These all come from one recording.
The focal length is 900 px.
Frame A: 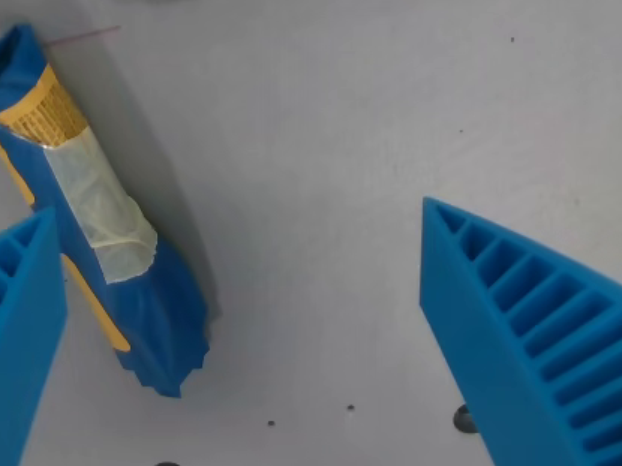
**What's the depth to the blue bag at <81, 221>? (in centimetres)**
31.0 centimeters

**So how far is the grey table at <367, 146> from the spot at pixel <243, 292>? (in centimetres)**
8.4 centimeters

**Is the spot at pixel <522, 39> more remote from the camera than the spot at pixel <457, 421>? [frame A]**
no

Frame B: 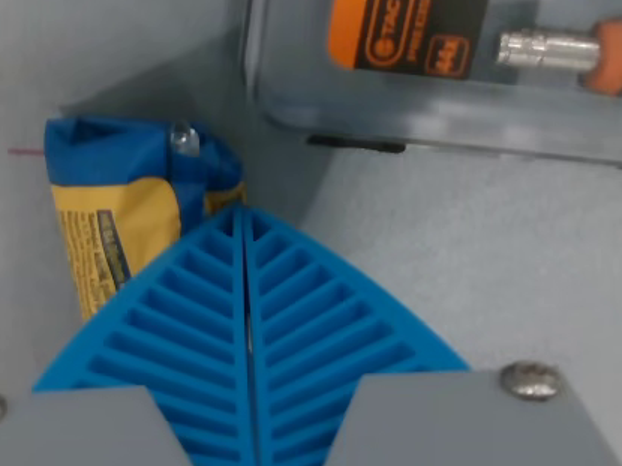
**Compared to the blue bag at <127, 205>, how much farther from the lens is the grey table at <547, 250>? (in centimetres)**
5.6 centimeters

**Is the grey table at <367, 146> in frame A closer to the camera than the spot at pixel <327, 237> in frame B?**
no

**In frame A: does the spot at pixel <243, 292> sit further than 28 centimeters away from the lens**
yes

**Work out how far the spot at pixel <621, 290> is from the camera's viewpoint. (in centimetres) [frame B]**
21.1 centimeters

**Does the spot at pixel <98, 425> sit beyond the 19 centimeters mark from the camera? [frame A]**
yes

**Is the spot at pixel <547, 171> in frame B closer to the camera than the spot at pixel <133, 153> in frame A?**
yes

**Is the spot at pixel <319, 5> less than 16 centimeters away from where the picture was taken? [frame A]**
no

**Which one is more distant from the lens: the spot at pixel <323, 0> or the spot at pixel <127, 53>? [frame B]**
the spot at pixel <127, 53>

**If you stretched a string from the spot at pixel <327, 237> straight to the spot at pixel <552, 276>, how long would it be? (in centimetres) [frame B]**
5.5 centimeters

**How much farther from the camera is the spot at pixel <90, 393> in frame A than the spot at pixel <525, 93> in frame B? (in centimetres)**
22.0 centimeters

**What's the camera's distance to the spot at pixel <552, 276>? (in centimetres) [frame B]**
20.8 centimeters

